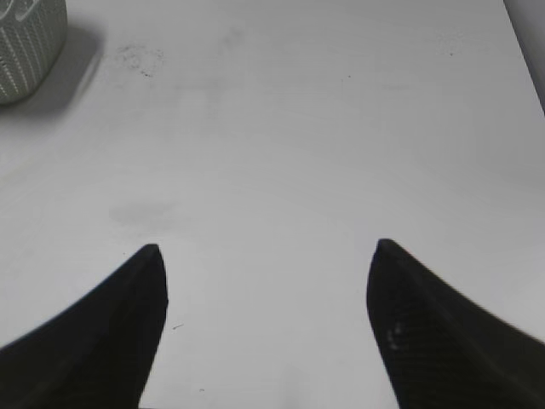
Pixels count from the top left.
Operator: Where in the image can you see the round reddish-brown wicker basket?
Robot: not in view
Operator: In this picture, how far from the camera is the basket? Measure in inches. A rough figure will do. Say it as you would aloud.
Robot: fifteen inches
Operator: Quick one: depth of pixel (269, 91)? Measure in inches. A rough figure will do. Say it as you would aloud.
Robot: seventeen inches
